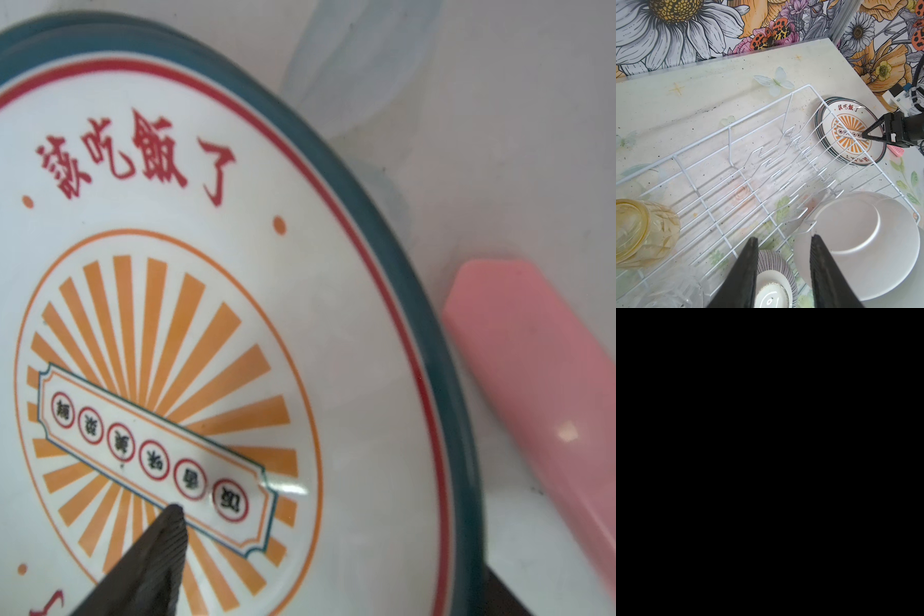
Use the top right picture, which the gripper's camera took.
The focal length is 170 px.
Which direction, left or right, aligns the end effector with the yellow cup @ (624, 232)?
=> I'd say left.
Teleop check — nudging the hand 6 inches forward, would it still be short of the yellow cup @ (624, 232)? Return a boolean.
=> false
